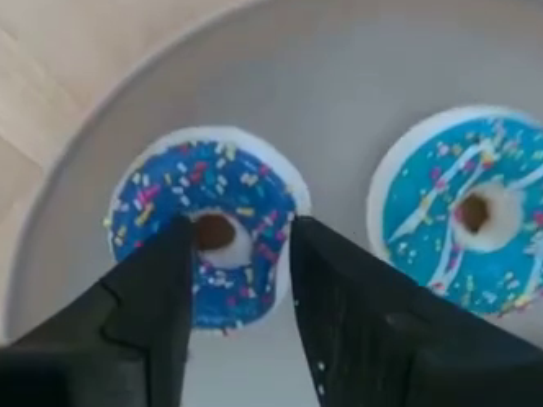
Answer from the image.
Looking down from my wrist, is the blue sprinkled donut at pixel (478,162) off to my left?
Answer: no
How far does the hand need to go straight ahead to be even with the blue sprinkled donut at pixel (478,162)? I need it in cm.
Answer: Still 1.3 cm.
